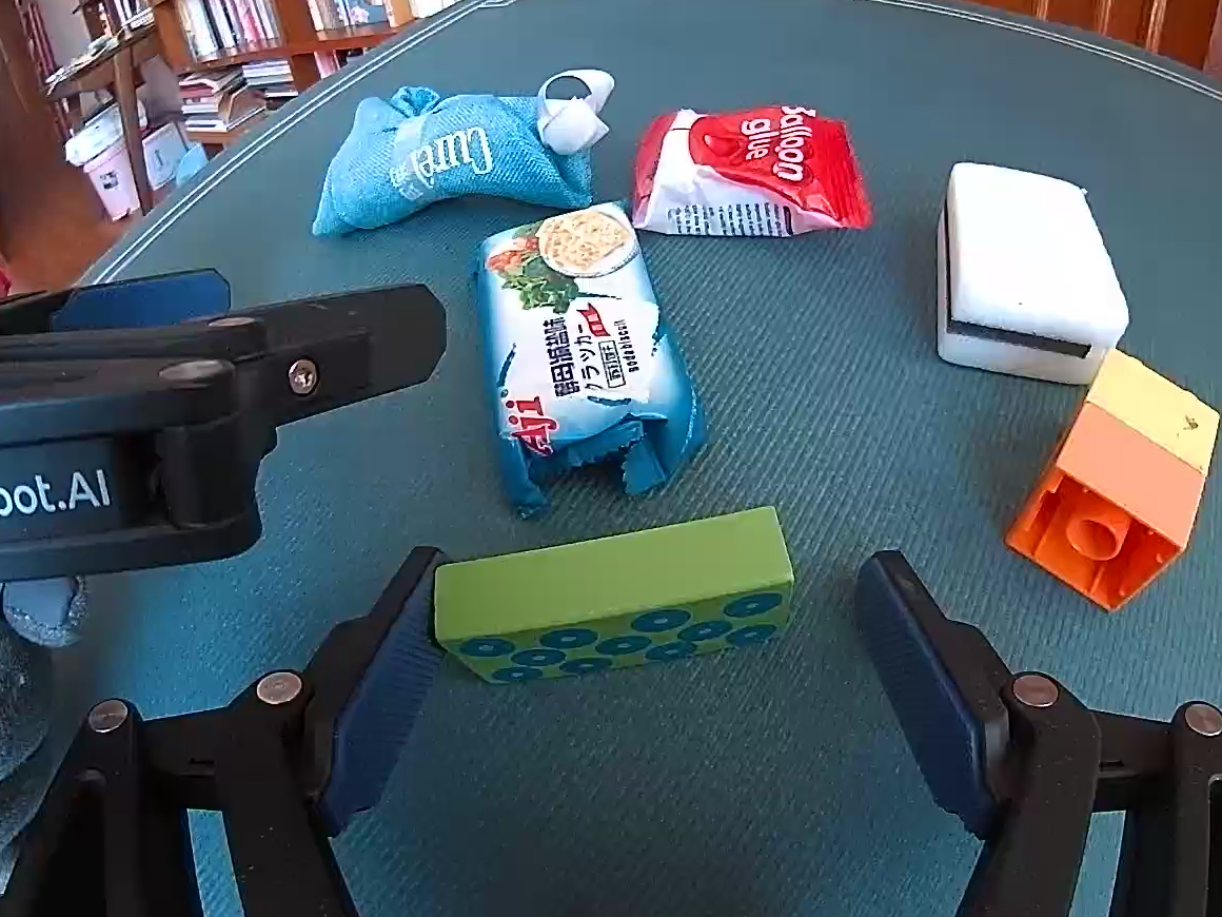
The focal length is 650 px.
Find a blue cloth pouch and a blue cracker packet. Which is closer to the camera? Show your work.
Blue cloth pouch: at (440, 162), depth ~ 19.2 cm
Blue cracker packet: at (584, 343), depth ~ 14.4 cm
Depths: 14.4 < 19.2
Answer: blue cracker packet
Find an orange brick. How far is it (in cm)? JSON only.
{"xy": [1117, 480], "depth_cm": 9.5}
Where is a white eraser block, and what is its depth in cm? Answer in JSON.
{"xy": [1020, 269], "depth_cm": 13.6}
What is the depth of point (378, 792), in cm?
6.8
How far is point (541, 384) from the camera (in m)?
0.138
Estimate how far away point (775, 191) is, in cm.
17.4
